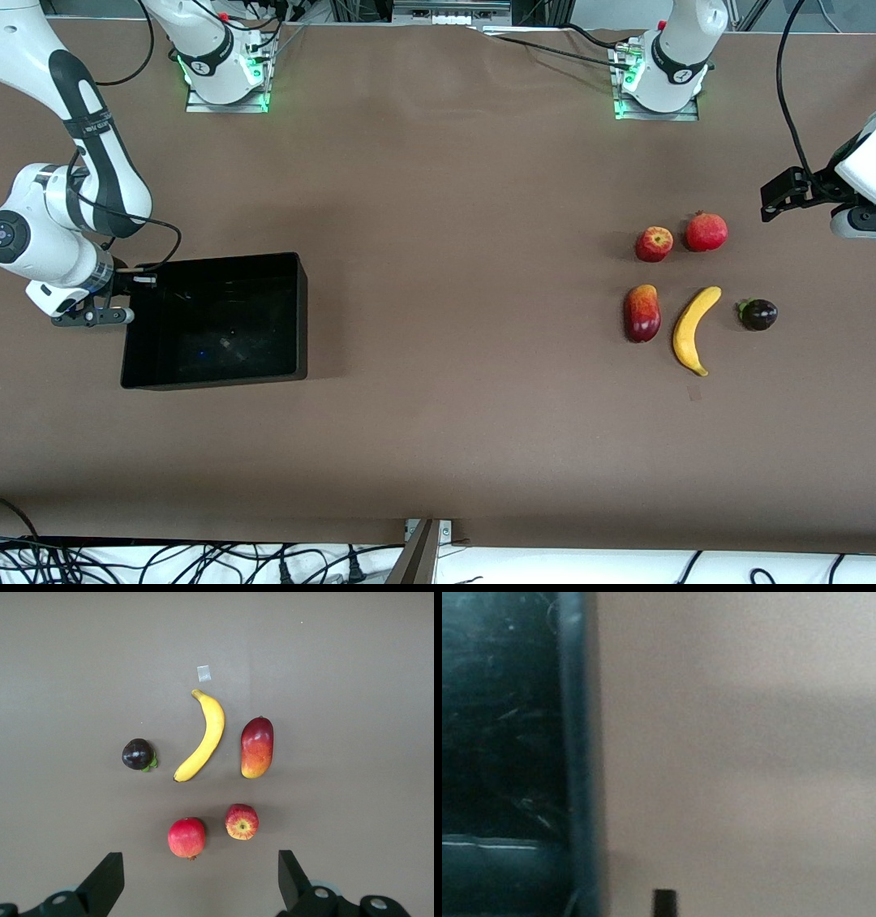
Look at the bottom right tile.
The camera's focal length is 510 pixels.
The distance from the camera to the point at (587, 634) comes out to 11.2 centimeters.
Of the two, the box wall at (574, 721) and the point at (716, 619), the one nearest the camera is the box wall at (574, 721).
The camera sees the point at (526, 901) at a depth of 19.2 centimeters.
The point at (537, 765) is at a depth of 17.8 centimeters.
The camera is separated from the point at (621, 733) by 18.3 centimeters.
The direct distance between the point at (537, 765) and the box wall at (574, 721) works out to 7.1 centimeters.
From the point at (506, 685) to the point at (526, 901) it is 8.1 centimeters.
